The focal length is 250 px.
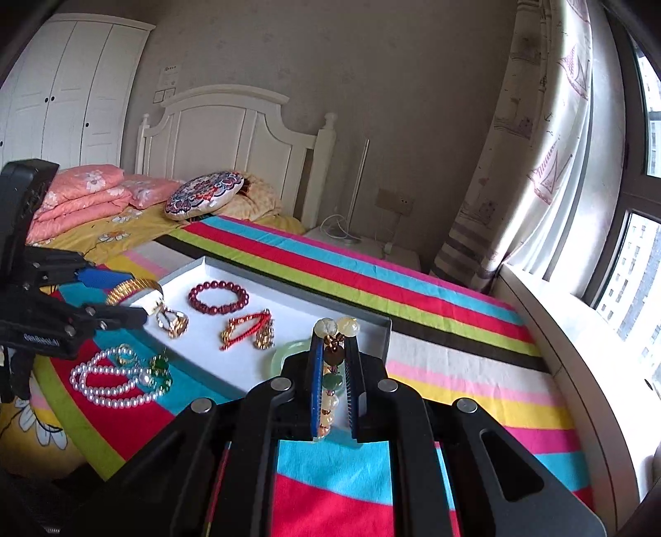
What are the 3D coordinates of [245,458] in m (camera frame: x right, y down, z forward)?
(-0.021, 0.044, 0.046)

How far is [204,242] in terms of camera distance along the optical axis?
0.479 m

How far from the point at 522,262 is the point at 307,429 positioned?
80.5 centimetres

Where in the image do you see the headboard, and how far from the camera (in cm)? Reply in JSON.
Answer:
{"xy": [231, 136], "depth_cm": 118.7}

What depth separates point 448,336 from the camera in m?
0.365

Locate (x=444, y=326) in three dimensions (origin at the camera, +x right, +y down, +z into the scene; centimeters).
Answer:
(18.5, 8.8, 38.8)

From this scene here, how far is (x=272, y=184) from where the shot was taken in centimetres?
123.6

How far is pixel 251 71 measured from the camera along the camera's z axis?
3.449 feet

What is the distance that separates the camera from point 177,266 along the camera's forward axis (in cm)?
37.5

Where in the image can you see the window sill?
[550, 331]

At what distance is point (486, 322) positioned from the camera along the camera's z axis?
0.424 metres

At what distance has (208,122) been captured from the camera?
1182 mm

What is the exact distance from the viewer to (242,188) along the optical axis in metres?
1.124

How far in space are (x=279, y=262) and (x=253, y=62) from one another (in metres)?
1.350

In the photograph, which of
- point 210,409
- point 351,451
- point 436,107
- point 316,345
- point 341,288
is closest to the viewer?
point 210,409

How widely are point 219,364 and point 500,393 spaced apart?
1.147 ft

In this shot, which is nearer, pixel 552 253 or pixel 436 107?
pixel 552 253

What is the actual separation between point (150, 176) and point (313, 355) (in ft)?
6.720

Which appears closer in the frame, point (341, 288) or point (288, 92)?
point (341, 288)
